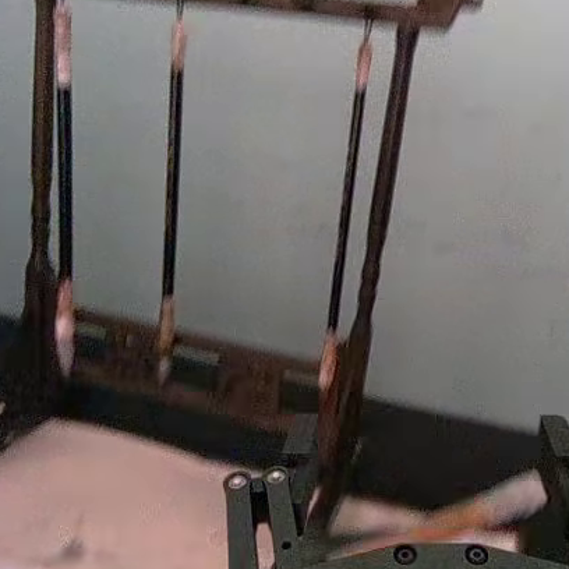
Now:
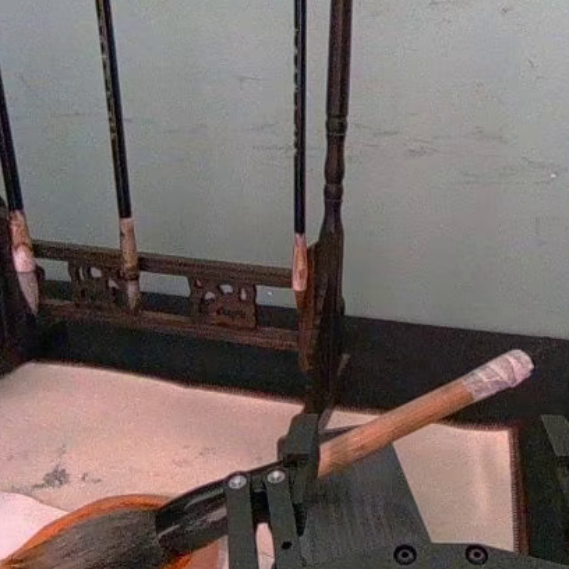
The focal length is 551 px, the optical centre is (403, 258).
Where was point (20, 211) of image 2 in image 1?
[69, 279]
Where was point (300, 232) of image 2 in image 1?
[333, 329]
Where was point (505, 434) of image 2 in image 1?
[514, 535]
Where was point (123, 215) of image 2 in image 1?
[165, 293]
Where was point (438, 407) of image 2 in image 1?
[457, 525]
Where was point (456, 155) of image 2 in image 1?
[480, 253]
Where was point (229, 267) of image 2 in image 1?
[259, 351]
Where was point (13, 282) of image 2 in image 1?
[51, 345]
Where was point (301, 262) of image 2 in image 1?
[330, 358]
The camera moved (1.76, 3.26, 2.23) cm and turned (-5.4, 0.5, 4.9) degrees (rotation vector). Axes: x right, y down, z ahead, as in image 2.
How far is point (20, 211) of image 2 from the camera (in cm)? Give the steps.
Match in image 1: (69, 279)
Lens distortion: too large to triangulate
Depth ≈ 37.4 cm
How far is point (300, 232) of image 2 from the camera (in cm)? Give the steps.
Match in image 1: (333, 329)
Lens distortion: small
Without the rotation = (333, 329) rotated by (5.4, -0.5, -4.9) degrees = (333, 283)
Shift in y = 283 − 232 = 51 px
Pixels from centre = 283 − 258 = 25 px
Depth = (focal length × move down − pixels from centre × move ahead) / shift = (551 × 3.26 − 25 × 2.23) / 51 = (1796.26 − 55.75) / 51 = 1740.51 / 51 = 34.1 cm
